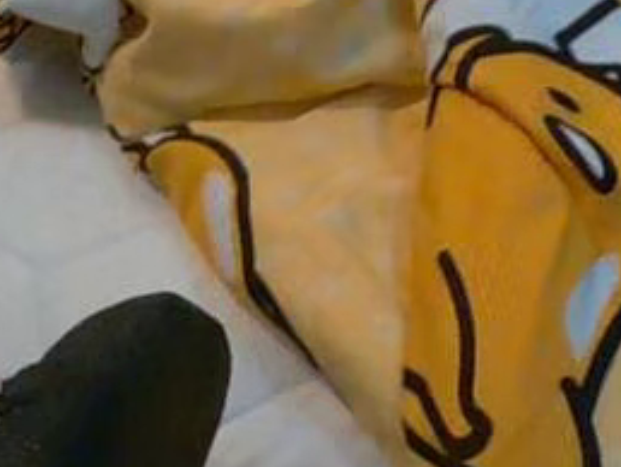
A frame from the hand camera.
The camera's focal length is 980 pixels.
- distance camera to the blanket near (540, 234): 29.5 cm.
- distance camera to the point at (530, 439): 26.8 cm.
- distance camera to the point at (179, 335): 9.5 cm.
- distance camera to the point at (323, 371): 33.9 cm.
- distance camera to the point at (321, 73): 39.3 cm.
- distance camera to the point at (523, 131): 31.4 cm.
- lens-to-point at (583, 434) distance: 26.8 cm.
- camera-to-point at (552, 34) distance: 34.0 cm.
